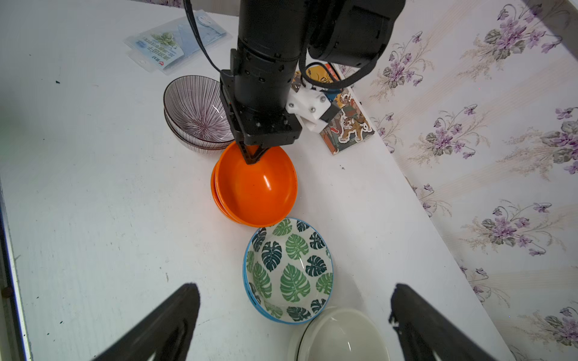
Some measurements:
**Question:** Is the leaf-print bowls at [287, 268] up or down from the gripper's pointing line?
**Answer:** down

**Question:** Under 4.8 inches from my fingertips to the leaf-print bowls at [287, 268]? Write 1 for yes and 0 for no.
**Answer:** 0

